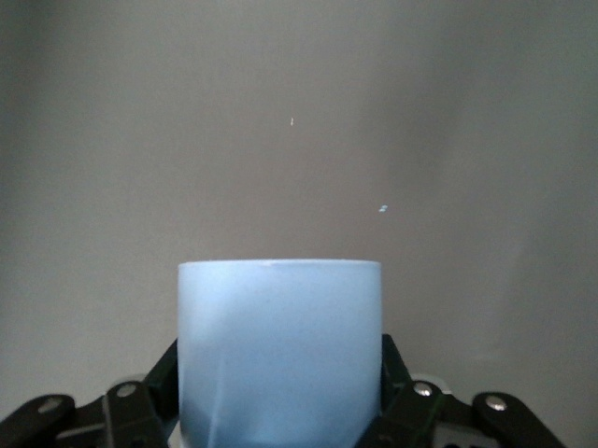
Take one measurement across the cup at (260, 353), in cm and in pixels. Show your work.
True span ≈ 6.5 cm
Edge pixels: (178, 353), (380, 353)
Apparent span = 380 - 178 = 202 px
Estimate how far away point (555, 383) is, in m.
0.525
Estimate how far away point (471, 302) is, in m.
0.498
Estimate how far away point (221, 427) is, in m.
0.100
